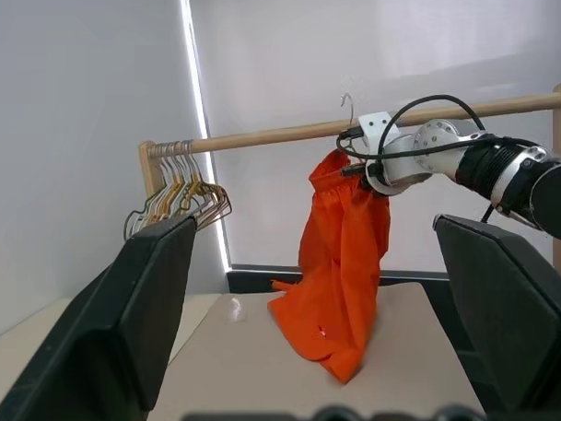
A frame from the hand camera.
1. Find the difference in distance from the camera, the spot at (186, 66) versus the spot at (418, 311). Answer in a sentence.
How much farther the spot at (186, 66) is than the spot at (418, 311) from the camera: 83.5 cm.
2. How far do you reckon the spot at (533, 261) is from the spot at (496, 374)? Answer in a sentence.
The Euclidean distance from the spot at (533, 261) to the spot at (496, 374) measures 2.6 cm.
3. Figure out the depth difference between the spot at (198, 357) and the closer spot at (382, 121)
Answer in a sentence.
Depth-wise, the spot at (198, 357) exceeds the spot at (382, 121) by 7.2 cm.
4. Guess how far the spot at (429, 385) is from the lens. Answer in a sentence.
The photo places the spot at (429, 385) at a depth of 39.6 cm.
5. The spot at (533, 261) is how far from the camera? Answer in a sentence.
Along the camera's viewing axis, the spot at (533, 261) is 7.3 cm out.
